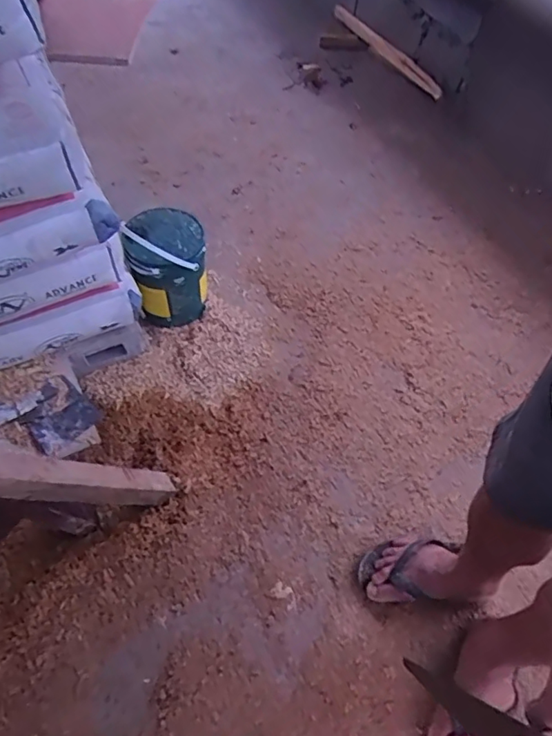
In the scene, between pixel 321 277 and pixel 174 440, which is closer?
pixel 174 440

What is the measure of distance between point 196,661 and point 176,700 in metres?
0.062

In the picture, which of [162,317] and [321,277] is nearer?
[162,317]

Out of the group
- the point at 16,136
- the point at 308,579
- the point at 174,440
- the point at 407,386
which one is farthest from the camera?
the point at 407,386

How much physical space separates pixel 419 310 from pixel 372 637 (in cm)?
76.7

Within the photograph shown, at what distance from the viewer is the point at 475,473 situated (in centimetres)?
111.3

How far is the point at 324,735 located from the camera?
843 millimetres

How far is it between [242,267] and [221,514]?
2.147ft

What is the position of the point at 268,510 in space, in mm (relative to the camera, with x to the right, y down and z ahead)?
(-14, 273, 1048)

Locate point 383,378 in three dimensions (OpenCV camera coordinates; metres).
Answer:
(0.245, 0.024, 1.241)

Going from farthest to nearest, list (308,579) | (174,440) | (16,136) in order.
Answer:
(174,440) > (308,579) > (16,136)

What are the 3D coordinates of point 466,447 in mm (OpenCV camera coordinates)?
(400, 167, 1149)

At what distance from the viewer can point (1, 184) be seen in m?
0.697

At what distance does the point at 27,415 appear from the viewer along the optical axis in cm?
98.9

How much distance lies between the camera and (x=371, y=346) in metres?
1.295

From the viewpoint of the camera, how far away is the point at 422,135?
1796mm

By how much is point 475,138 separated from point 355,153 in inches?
15.84

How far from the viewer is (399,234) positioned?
152.4 cm

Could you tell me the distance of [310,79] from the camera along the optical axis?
6.299 ft

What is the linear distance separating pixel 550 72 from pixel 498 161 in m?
0.307

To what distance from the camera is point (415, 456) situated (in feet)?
3.717

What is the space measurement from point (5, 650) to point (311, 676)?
1.604ft

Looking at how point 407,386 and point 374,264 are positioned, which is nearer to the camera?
point 407,386
